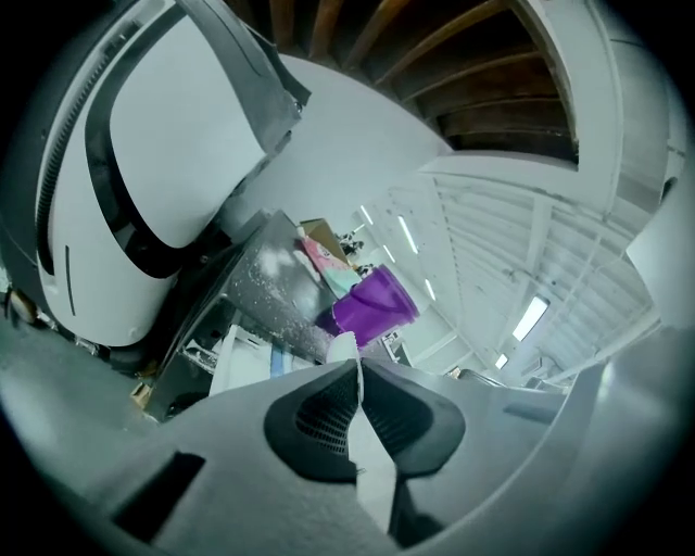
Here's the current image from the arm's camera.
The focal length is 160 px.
Q: From the camera's point of view, is the spot at pixel (438, 390) or the scoop at (342, 351) farther away?
A: The scoop at (342, 351)
Q: From the camera's point of view, is the spot at pixel (470, 143) or the spot at pixel (436, 159) farther away?
A: The spot at pixel (436, 159)
Q: From the camera's point of view, is the spot at pixel (466, 152) or the spot at pixel (294, 328) farther away?
A: The spot at pixel (466, 152)
Q: From the camera's point of view, is the spot at pixel (227, 320) or the spot at pixel (265, 159) farther away?
A: The spot at pixel (265, 159)
Q: Compute the norm of the vector from the spot at pixel (227, 320) to the scoop at (342, 351). Roughly is fine. Spell it out.
A: Thirteen centimetres
